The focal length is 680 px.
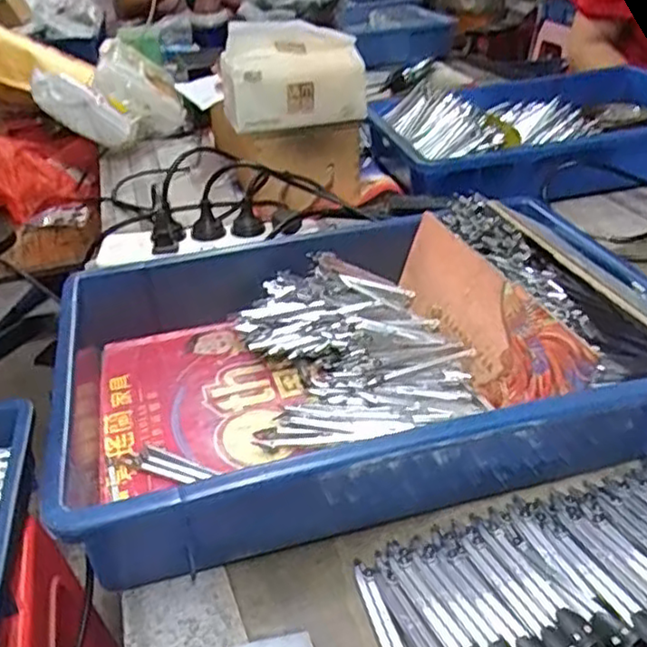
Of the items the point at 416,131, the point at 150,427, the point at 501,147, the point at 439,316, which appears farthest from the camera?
the point at 416,131

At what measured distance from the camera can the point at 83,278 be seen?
55.5cm

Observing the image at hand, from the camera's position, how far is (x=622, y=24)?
110.6 centimetres

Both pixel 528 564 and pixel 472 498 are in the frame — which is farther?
pixel 472 498

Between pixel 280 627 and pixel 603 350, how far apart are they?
0.267 m

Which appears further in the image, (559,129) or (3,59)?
(3,59)

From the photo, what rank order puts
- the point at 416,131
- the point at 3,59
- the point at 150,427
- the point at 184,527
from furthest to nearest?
the point at 3,59 → the point at 416,131 → the point at 150,427 → the point at 184,527

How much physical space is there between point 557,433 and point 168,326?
1.072 ft

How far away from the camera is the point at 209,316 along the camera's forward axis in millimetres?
591

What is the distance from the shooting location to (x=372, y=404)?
48.5cm

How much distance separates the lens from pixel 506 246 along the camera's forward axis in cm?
51.9

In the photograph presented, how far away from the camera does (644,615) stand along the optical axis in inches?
12.93

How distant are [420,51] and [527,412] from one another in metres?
1.051

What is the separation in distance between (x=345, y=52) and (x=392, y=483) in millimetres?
486

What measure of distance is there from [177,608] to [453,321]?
298mm

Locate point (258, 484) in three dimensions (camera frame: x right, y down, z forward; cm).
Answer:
(-3.4, 8.5, 36.1)

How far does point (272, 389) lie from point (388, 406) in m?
0.097

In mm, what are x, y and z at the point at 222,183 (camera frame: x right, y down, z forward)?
(-127, -177, 864)

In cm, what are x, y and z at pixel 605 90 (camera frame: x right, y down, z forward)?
(39.0, -32.3, 94.7)

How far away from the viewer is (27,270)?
0.918 metres

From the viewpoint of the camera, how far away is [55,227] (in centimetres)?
102.5

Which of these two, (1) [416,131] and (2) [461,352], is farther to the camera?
(1) [416,131]

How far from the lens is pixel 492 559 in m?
0.372
